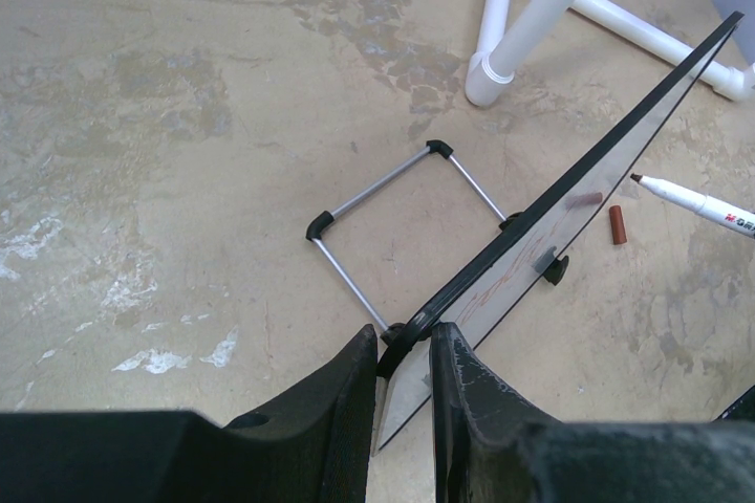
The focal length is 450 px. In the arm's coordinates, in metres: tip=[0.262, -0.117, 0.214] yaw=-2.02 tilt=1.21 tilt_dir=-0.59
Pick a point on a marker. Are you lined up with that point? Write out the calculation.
Marker: at (735, 219)
Spot straight below the gripper: (411, 329)
Offset right in the image ≈ 0.143 m
Offset up in the image ≈ 0.054 m
Image right, in the arm's axes = (cos(yaw), sin(yaw)) = (cos(-2.02), sin(-2.02)) = (-0.434, -0.901)
Image up, in the arm's axes = (-sin(yaw), cos(yaw)) = (0.901, -0.434)
Move = offset right × image right + offset up × image up = 0.143 × (-0.434, -0.901) + 0.054 × (0.901, -0.434) = (-0.013, -0.152) m
Goal = tip + move = (0.262, -0.117) + (-0.013, -0.152) = (0.249, -0.269) m
Distance to move = √((-0.013)² + (-0.152)²) = 0.153 m
Lined up (within 0.02 m)? 0.153 ≥ 0.02, so no
